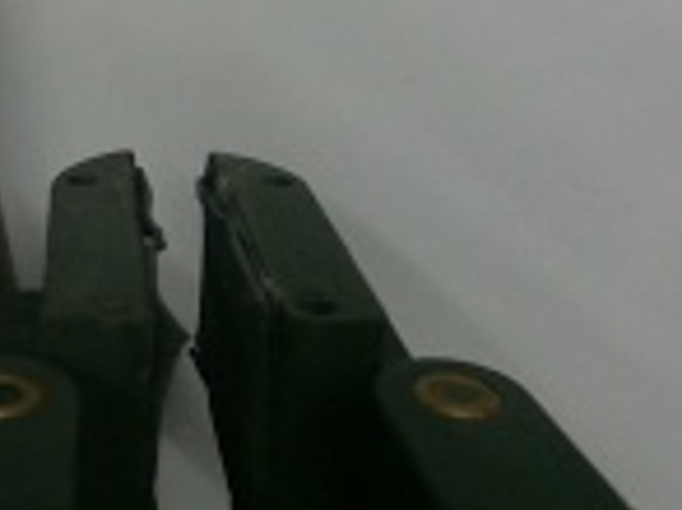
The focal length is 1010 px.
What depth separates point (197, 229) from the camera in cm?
12.1

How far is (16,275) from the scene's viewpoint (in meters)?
0.098

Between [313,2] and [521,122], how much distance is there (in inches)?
1.22

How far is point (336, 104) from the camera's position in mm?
131

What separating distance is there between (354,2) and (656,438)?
0.065m

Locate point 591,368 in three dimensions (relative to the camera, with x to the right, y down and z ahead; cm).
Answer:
(2.9, 1.4, 13.6)

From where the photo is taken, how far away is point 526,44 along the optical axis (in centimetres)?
14.0

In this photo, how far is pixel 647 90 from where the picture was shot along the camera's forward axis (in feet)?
0.473

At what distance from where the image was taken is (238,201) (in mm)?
88

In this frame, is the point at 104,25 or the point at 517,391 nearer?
the point at 517,391

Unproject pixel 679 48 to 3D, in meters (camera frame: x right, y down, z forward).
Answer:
(0.043, -0.028, 0.147)

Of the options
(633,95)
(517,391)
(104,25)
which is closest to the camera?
(517,391)

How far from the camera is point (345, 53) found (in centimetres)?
13.2

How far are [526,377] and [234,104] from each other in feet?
0.160

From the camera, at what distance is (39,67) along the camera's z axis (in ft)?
0.392

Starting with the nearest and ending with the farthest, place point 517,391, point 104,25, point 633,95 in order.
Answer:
point 517,391, point 104,25, point 633,95

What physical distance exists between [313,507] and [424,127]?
67 millimetres

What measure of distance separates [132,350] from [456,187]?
0.070 meters

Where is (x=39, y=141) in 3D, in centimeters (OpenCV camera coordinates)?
(-3.6, -1.4, 11.8)

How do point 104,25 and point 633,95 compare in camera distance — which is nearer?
point 104,25

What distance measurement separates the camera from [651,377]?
139 mm

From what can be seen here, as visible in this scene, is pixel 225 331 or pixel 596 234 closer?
pixel 225 331
